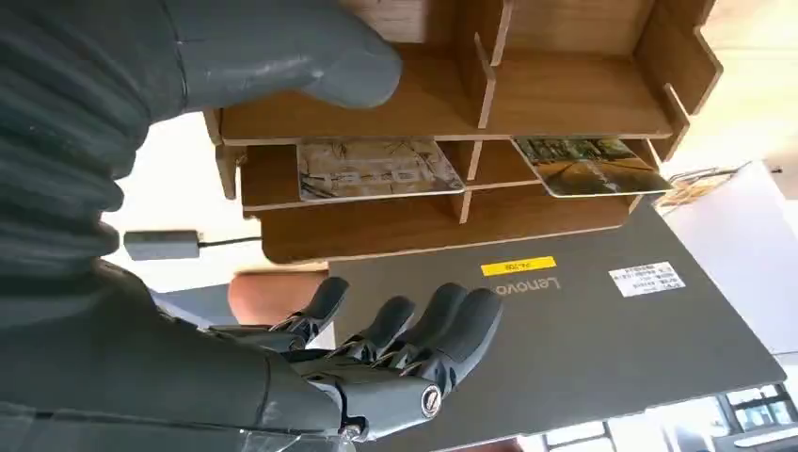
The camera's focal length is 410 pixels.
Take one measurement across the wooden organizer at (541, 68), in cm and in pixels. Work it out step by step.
Actual size ≈ 20.8 cm
Edges: (216, 141), (709, 93)
Size in the image = sqrt((709 - 216)^2 + (141 - 93)^2) = 495 px
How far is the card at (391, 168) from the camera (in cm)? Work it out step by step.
Actual size ≈ 5.4 cm
Edges: (299, 173), (451, 165)
Size in the image = sqrt((451 - 299)^2 + (173 - 165)^2) = 152 px
Distance = focal length * actual size / size in the image = 410 * 5.4 / 152 = 14.6 cm
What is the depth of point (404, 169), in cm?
14.3
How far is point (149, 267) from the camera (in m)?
0.510
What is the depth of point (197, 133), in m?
0.312
